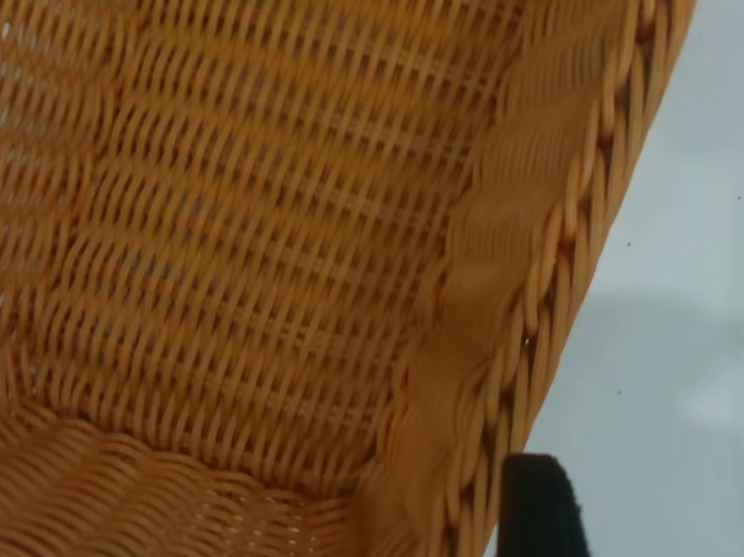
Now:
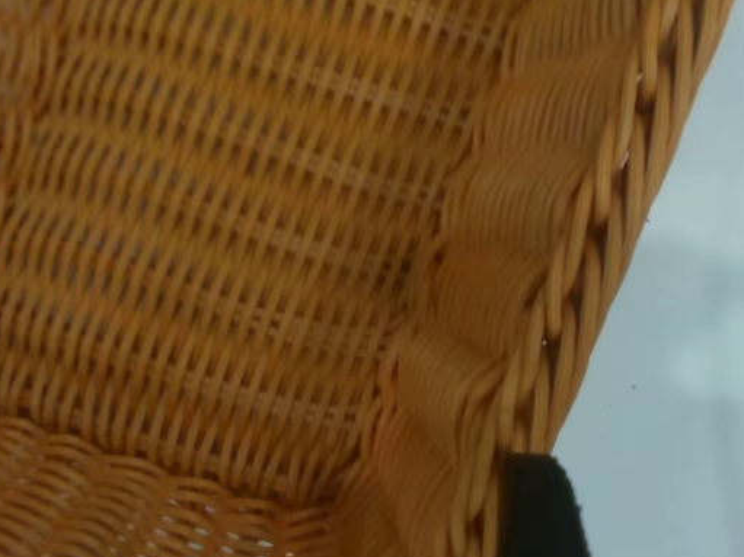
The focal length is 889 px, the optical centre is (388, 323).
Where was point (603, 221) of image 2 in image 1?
[571, 238]
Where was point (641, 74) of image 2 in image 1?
[601, 116]
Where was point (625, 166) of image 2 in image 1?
[589, 193]
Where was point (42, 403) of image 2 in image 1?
[99, 406]
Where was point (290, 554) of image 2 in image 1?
[314, 538]
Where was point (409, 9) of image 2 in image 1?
[416, 63]
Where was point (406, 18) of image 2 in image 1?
[414, 70]
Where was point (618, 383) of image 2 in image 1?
[608, 390]
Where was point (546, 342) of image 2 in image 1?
[527, 340]
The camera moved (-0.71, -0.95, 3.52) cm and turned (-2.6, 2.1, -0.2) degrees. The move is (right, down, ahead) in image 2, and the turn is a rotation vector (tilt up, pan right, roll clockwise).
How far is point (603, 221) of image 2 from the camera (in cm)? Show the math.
Match in image 1: (571, 238)
Lens distortion: small
Without the rotation = (571, 238) rotated by (2.6, -2.1, 0.2) degrees = (539, 198)
Disparity in x = 539 − 603 = -64 px
Pixels from centre = 539 − 388 = 151 px
Depth = (focal length × move right − pixels from centre × move ahead) ÷ disparity = (889 × (-0.71) − 151 × 3.52) ÷ (-64) = (-631.19 − 531.52) ÷ (-64) = -1162.71 ÷ (-64) = 18.2 cm
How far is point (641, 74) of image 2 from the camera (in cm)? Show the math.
Match in image 1: (601, 116)
Lens distortion: small
Without the rotation = (601, 116) rotated by (2.6, -2.1, 0.2) degrees = (570, 76)
Disparity in x = 570 − 641 = -71 px
Pixels from centre = 570 − 388 = 182 px
Depth = (focal length × move right − pixels from centre × move ahead) ÷ disparity = (889 × (-0.71) − 182 × 3.52) ÷ (-71) = (-631.19 − 640.64) ÷ (-71) = -1271.83 ÷ (-71) = 17.9 cm
